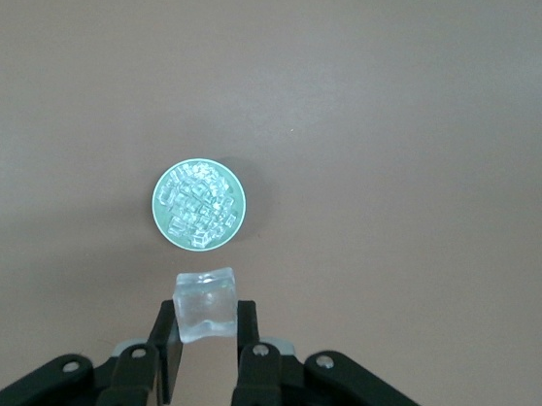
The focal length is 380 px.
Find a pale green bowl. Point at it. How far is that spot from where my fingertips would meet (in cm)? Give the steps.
Where the fingertips would meet: pixel (208, 321), depth ≈ 16.4 cm
Pale green bowl: pixel (158, 204), depth ≈ 55.0 cm
Ahead = object depth − fingertip depth = 55.0 − 16.4 = 38.6 cm
Right of the fingertips ≈ -9.8 cm
Down from the fingertips ≈ -3.0 cm
Total distance = √(ahead² + right² + down²) = √(38.6² + (-9.8)² + (-3.0)²) = 39.9 cm
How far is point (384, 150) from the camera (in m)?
0.590
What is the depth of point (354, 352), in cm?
62.1
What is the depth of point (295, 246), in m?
0.602
